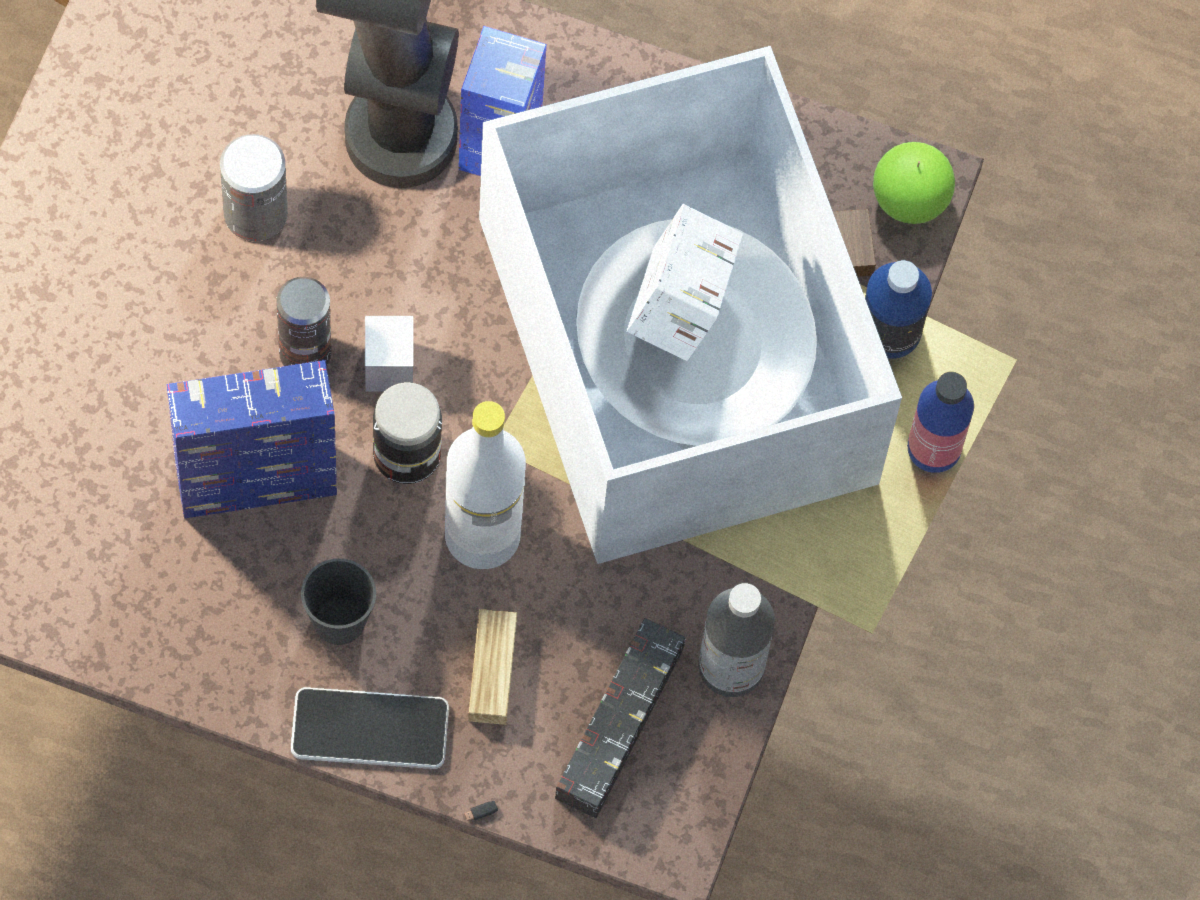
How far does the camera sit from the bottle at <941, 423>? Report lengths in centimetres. 454
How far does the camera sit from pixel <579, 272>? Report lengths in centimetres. 471
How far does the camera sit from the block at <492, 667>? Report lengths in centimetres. 452
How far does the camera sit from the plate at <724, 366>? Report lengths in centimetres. 457
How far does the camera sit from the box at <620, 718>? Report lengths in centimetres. 449
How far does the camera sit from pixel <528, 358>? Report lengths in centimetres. 467
